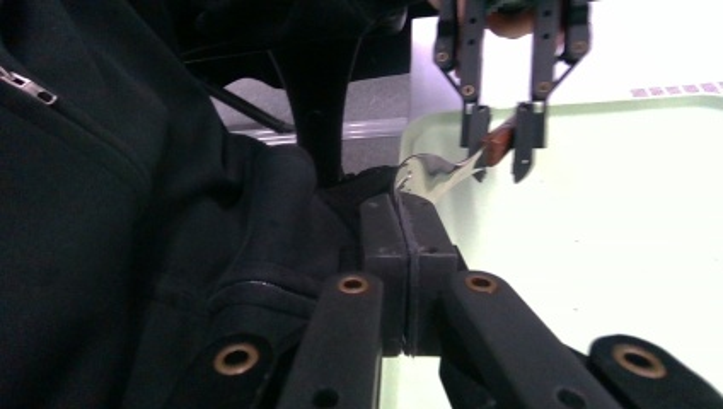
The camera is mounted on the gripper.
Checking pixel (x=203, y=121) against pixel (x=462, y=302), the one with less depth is pixel (x=462, y=302).
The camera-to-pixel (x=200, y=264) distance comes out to 257 millimetres.
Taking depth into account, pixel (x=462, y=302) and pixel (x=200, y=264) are 231 millimetres apart.
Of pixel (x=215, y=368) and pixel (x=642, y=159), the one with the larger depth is pixel (x=642, y=159).
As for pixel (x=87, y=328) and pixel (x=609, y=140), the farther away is pixel (x=609, y=140).
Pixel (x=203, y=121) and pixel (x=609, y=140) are 332 millimetres apart.
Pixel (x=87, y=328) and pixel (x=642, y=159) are 374 millimetres apart.
